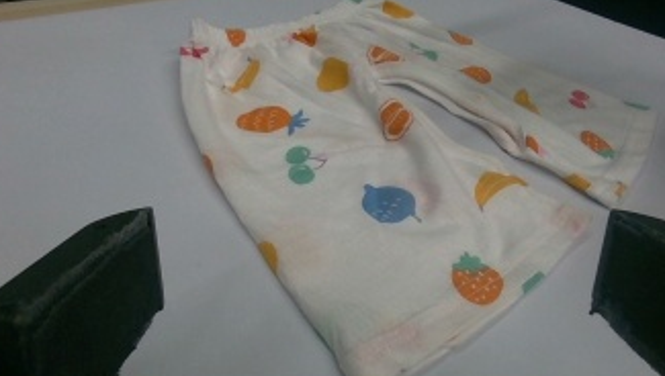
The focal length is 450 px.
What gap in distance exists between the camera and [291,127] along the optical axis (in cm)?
27.0

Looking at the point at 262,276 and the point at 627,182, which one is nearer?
the point at 262,276

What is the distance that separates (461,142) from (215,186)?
15.7 cm

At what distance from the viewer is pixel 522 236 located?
225 millimetres

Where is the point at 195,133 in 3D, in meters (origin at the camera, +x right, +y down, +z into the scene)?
(-0.077, -0.030, 0.251)

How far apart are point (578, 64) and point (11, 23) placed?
476 mm

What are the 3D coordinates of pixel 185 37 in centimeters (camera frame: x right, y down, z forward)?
(-11.5, -11.8, 35.0)

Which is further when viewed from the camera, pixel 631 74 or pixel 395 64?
pixel 631 74

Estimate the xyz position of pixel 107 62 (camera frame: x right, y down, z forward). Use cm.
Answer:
(-15.5, -8.7, 30.8)

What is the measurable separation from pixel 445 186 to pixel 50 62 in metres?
0.269

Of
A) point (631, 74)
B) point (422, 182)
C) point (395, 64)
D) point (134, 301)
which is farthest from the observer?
point (631, 74)

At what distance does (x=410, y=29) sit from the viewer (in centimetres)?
41.1

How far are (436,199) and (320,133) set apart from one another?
8.1 centimetres

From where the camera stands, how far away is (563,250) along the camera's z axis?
22.1cm

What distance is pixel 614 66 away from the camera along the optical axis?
1.382 feet

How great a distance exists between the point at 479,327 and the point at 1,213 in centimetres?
21.3

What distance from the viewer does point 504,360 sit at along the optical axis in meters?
0.172

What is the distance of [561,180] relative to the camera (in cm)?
26.7

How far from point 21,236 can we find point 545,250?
0.790ft

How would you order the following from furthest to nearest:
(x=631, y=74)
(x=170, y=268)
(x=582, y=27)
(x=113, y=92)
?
1. (x=582, y=27)
2. (x=631, y=74)
3. (x=113, y=92)
4. (x=170, y=268)

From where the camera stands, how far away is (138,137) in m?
0.249

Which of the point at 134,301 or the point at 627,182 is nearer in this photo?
the point at 134,301

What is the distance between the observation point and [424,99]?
1.056 feet
